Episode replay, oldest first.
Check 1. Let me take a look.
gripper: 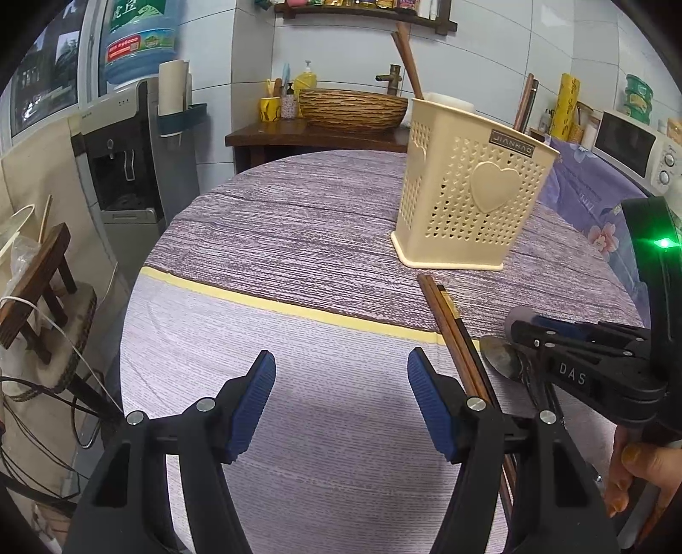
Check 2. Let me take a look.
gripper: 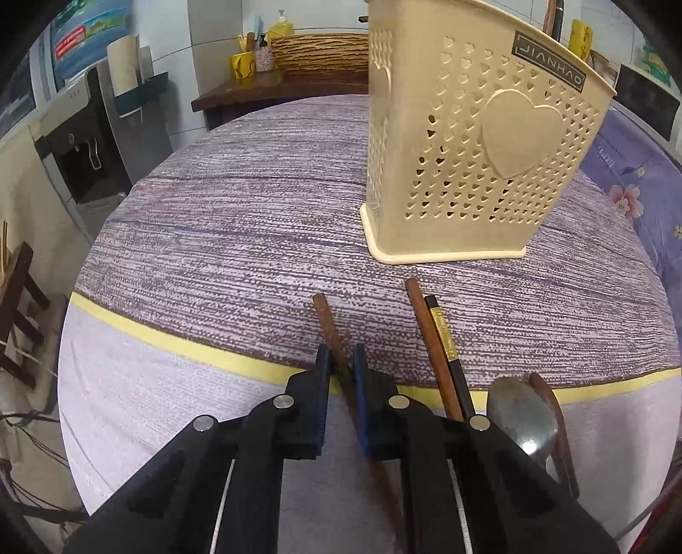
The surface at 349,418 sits 112 millimetres from the camera.
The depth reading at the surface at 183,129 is 640 millimetres.
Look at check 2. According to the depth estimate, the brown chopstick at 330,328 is 137 millimetres from the camera.
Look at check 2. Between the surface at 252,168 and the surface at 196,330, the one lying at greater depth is the surface at 252,168.
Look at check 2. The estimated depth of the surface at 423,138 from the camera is 95 millimetres.
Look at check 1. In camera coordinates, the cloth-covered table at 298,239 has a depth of 270 millimetres.
